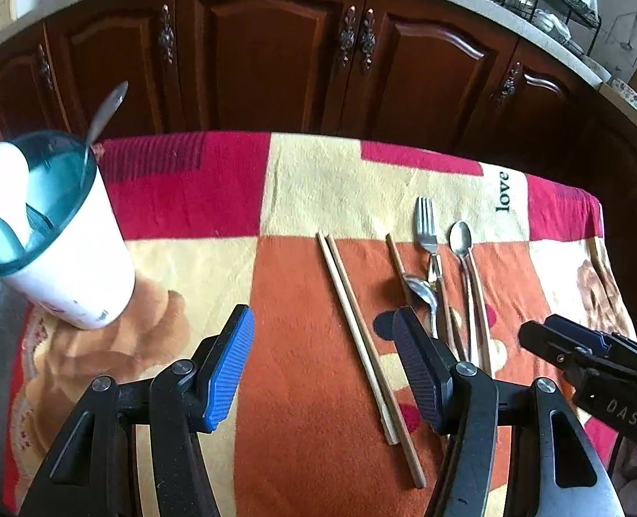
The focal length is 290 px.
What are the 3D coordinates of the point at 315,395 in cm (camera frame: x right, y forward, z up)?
(-0.2, 19.8, -10.1)

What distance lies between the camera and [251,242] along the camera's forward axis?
0.868ft

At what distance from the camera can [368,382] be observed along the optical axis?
0.21m

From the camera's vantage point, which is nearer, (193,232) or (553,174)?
(193,232)

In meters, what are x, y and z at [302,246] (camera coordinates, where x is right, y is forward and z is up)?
(-0.015, 0.270, 0.011)

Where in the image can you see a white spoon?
(4,190)

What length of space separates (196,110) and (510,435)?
828 millimetres

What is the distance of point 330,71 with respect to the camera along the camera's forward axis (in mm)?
557

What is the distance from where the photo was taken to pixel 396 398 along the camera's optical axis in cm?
20.1

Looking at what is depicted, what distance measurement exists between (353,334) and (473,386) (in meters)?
0.16

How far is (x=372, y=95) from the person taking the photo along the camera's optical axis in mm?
609

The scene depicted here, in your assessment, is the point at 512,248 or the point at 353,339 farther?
the point at 512,248

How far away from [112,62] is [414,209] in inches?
29.30

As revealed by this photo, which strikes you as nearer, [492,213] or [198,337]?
[198,337]

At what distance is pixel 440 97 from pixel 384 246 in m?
0.56

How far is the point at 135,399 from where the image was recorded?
6.5 cm

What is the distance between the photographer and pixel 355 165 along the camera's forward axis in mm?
284

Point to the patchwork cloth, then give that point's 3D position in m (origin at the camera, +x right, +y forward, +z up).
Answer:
[307,199], at (-0.010, 0.279, 0.057)

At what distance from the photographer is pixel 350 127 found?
27.08 inches
